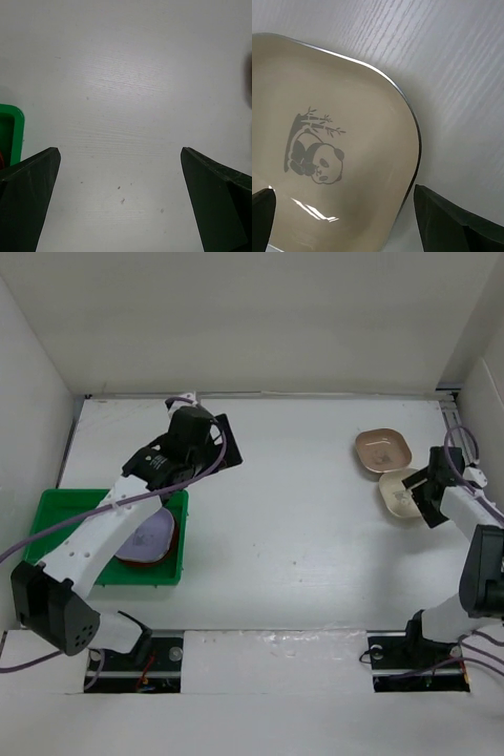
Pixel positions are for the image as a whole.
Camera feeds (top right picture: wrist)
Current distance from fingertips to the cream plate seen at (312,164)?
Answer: 2.3 inches
